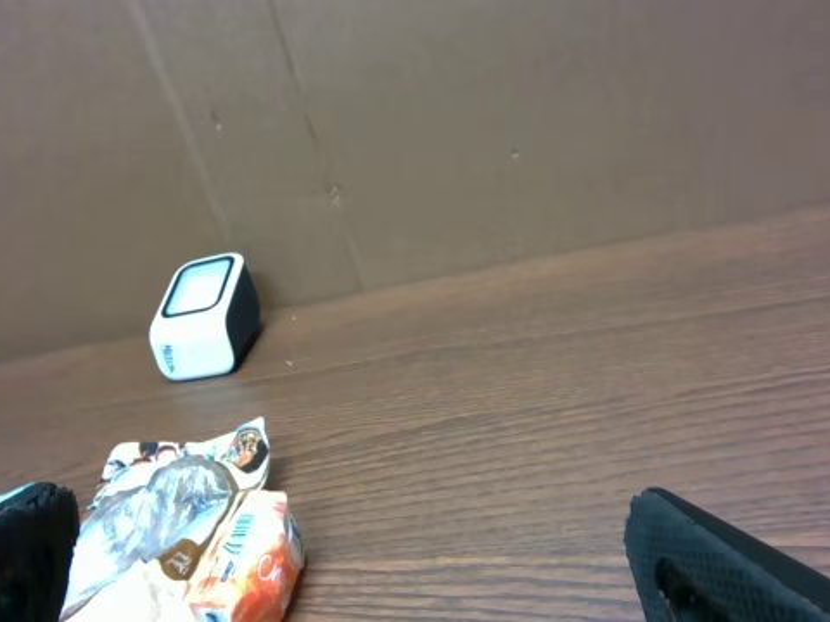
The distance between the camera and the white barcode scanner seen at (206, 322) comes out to 0.557 meters.
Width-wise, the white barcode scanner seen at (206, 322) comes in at 0.115 meters.
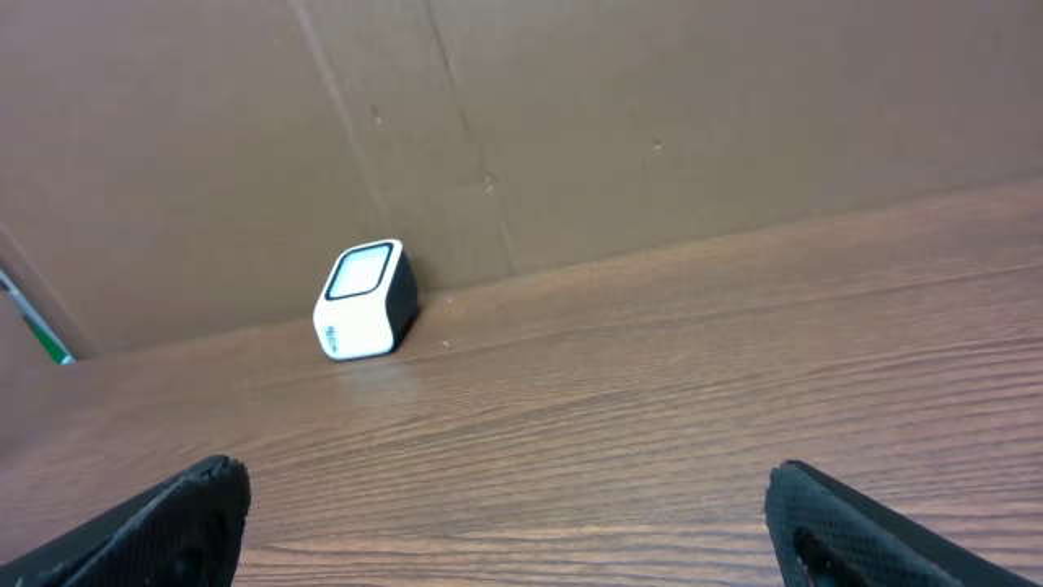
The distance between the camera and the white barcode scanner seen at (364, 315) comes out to 0.555 meters.
